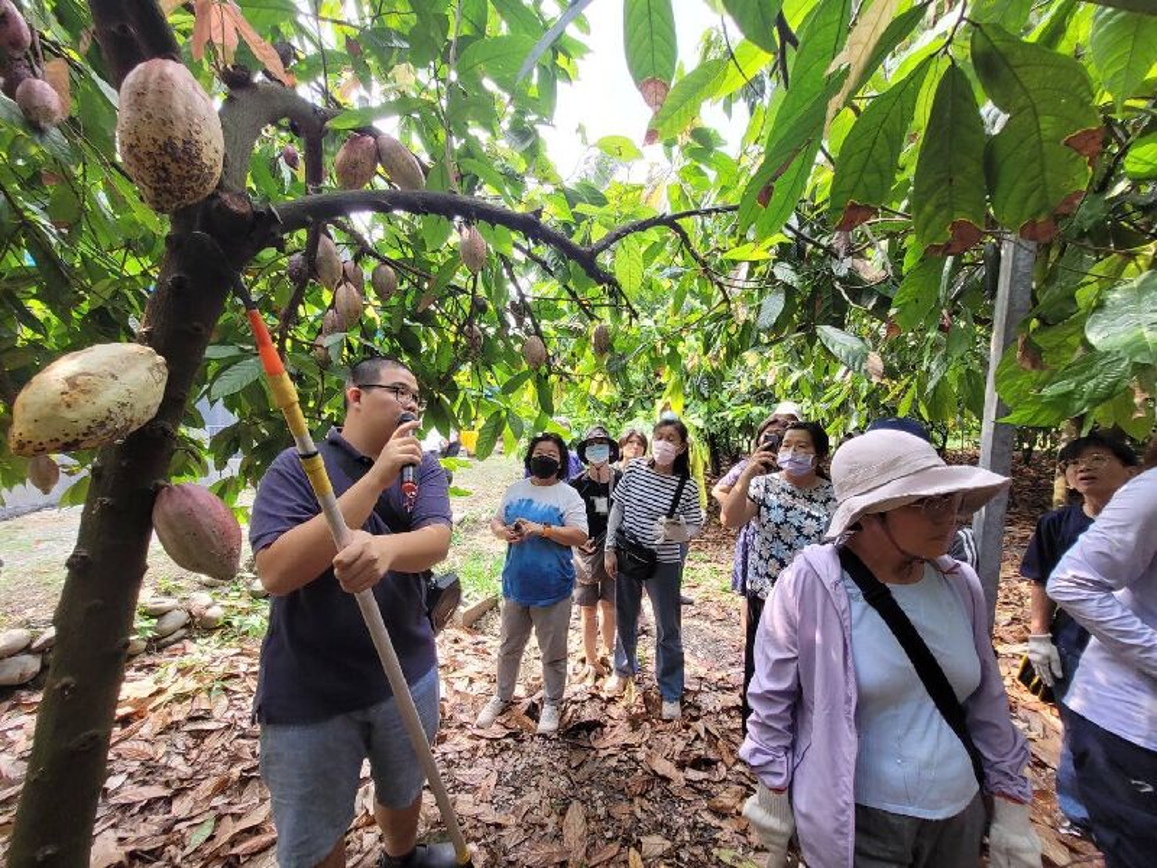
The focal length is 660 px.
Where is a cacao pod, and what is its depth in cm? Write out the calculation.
Position in the image: (87, 400)
Opposite edges: (9, 434), (165, 365)
Span in the image = √((165 − 9)² + (434 − 365)²) = 171 px
Real span ≈ 18.7 cm
Distance from the camera = focal length × real span ÷ span in the image = 660 × 18.7 ÷ 171 = 72.2 cm
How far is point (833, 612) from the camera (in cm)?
137.7
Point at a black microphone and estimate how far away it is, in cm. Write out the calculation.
Position in the image: (410, 467)
Opposite edges: (407, 413), (411, 502)
Span in the image = √((411 − 407)² + (502 − 413)²) = 89 px
Real span ≈ 22.2 cm
Distance from the camera = focal length × real span ÷ span in the image = 660 × 22.2 ÷ 89 = 164.6 cm
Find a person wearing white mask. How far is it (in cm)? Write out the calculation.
Position in the image: (777, 518)
Opposite edges: (745, 729), (803, 423)
Span in the image = √((803 − 745)² + (729 − 423)²) = 311 px
Real span ≈ 118.1 cm
Distance from the camera = focal length × real span ÷ span in the image = 660 × 118.1 ÷ 311 = 250.6 cm
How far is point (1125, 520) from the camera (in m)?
1.52
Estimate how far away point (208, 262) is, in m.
0.91
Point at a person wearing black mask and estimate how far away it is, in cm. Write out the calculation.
Position in the image: (537, 576)
Opposite edges: (540, 732), (548, 434)
Span in the image = √((548 − 540)² + (732 − 434)²) = 298 px
Real span ≈ 132.3 cm
Distance from the camera = focal length × real span ÷ span in the image = 660 × 132.3 ÷ 298 = 293.0 cm
